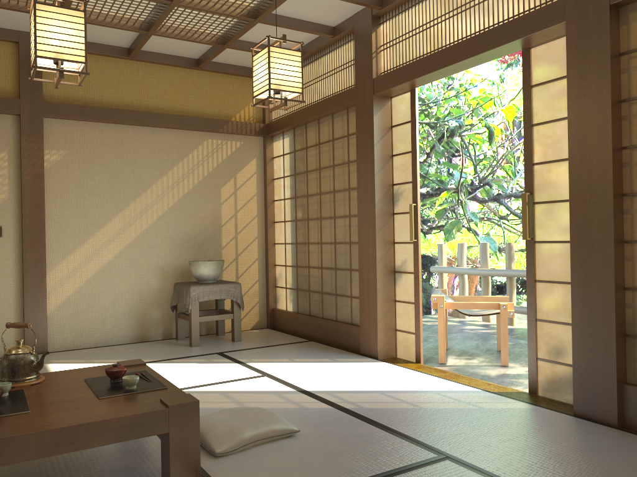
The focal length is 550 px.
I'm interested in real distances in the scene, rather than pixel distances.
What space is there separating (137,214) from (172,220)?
37 centimetres

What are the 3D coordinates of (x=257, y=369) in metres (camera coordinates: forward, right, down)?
(4.32, -0.48, 1.03)

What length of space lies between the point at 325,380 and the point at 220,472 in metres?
1.61

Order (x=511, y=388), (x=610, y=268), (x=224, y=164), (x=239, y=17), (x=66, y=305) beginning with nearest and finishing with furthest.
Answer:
(x=610, y=268)
(x=511, y=388)
(x=239, y=17)
(x=66, y=305)
(x=224, y=164)

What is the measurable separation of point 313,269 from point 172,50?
8.83 ft

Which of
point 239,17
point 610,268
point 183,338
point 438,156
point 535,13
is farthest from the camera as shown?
point 438,156

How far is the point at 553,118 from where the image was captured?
3412 millimetres

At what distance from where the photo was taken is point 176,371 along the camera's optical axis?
14.2 feet

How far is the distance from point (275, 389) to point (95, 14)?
11.3 feet

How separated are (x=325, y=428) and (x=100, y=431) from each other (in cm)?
125

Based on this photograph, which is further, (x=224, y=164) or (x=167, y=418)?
(x=224, y=164)

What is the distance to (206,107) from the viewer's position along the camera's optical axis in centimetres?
608

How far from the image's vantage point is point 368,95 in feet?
15.4

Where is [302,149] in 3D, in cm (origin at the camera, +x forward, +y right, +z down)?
(584, -17, -94)

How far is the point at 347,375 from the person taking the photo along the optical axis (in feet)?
13.4

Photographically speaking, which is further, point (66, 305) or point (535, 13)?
point (66, 305)

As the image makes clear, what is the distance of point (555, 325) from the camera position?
343cm

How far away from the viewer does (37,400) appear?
239cm

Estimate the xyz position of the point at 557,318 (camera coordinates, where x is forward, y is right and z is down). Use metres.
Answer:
(3.42, 1.48, 0.50)

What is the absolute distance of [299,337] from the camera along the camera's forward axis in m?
5.70

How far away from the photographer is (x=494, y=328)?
6693 mm

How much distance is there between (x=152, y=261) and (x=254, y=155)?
1684 mm
